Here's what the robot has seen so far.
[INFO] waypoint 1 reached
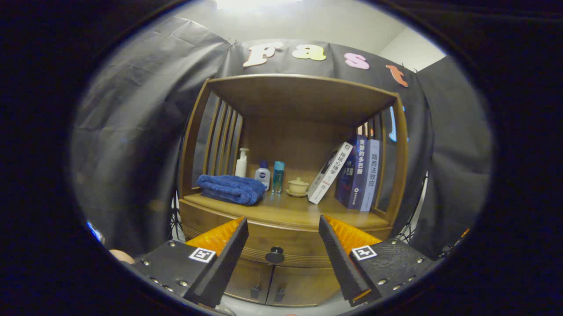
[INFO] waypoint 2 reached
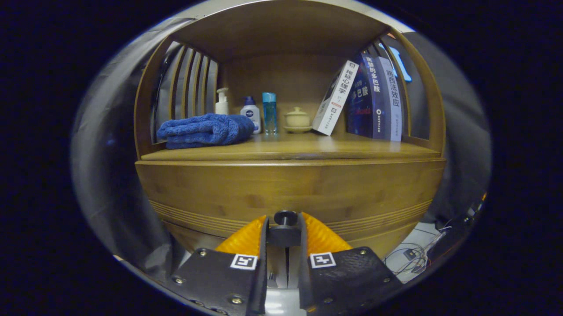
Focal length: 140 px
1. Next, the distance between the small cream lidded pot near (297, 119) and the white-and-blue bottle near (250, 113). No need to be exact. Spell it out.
one hundred forty-seven millimetres
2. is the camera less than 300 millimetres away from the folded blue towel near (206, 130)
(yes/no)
yes
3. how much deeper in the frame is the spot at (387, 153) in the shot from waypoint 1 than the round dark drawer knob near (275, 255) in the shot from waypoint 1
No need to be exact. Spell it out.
four hundred six millimetres
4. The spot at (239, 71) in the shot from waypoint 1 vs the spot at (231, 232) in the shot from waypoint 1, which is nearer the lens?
the spot at (231, 232) in the shot from waypoint 1
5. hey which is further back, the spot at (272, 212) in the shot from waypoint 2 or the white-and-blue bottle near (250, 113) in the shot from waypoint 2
the white-and-blue bottle near (250, 113) in the shot from waypoint 2
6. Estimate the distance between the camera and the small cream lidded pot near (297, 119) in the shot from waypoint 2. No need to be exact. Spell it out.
three hundred sixty-seven millimetres
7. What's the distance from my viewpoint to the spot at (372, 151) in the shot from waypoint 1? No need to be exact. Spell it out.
three hundred seventy-seven millimetres
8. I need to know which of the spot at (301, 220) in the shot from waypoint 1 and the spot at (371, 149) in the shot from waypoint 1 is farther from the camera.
the spot at (371, 149) in the shot from waypoint 1
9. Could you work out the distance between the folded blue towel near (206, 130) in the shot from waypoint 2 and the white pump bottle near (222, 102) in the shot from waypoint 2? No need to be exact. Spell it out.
two hundred sixty millimetres
